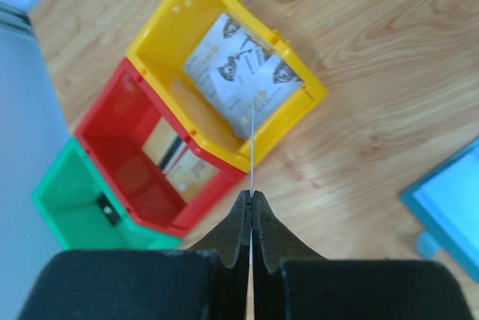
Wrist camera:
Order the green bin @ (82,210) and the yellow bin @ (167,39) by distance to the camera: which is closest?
yellow bin
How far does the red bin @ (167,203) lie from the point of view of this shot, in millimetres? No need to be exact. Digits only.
363
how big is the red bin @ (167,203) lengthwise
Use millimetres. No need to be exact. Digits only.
180
